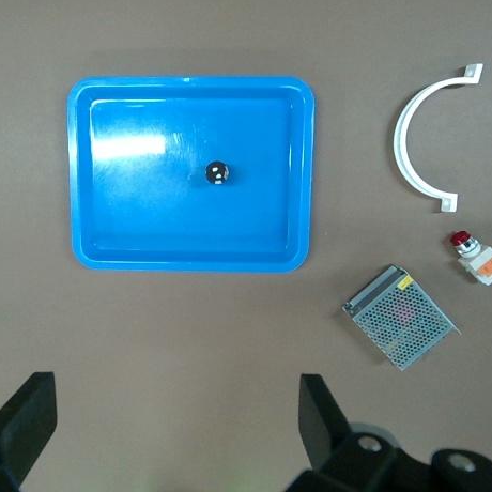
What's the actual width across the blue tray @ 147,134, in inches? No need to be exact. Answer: Looks like 13in.
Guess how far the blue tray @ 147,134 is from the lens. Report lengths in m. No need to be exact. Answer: Maybe 0.59m.
